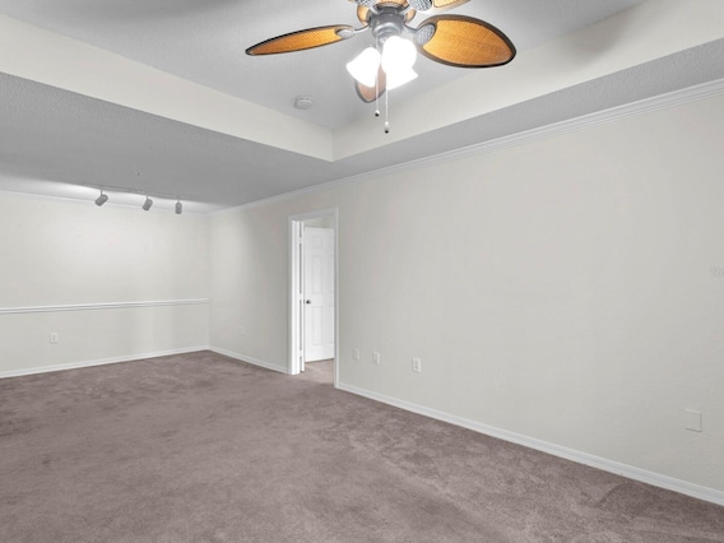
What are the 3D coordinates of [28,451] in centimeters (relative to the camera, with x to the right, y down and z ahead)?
(-253, 137, 302)

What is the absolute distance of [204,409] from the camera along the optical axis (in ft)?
13.1

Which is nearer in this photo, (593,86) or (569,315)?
(593,86)

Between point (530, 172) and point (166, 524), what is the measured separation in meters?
3.31

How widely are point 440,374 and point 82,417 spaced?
338cm

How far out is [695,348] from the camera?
246cm

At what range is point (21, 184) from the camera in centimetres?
475

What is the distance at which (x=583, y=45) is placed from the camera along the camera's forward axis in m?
2.32

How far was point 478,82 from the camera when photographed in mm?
2772

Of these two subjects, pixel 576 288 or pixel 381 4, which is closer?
pixel 381 4

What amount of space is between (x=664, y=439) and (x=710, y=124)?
1903mm

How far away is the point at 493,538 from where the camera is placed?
6.75ft

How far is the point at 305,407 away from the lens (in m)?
4.07

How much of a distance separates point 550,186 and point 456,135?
797 mm

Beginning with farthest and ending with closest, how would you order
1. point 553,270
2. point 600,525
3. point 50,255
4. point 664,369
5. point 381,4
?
point 50,255, point 553,270, point 664,369, point 600,525, point 381,4

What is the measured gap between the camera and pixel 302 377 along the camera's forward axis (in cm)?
524

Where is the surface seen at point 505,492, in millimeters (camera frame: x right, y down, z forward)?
(867, 1342, 2488)

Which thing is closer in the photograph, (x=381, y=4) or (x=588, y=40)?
(x=381, y=4)

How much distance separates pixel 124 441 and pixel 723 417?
4094mm

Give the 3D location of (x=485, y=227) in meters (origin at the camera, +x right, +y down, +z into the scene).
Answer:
(1.02, -0.37, 3.42)

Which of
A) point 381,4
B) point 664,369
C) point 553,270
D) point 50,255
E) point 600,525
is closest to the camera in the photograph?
point 381,4

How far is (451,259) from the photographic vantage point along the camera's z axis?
365 centimetres

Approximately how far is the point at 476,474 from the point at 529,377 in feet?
2.86
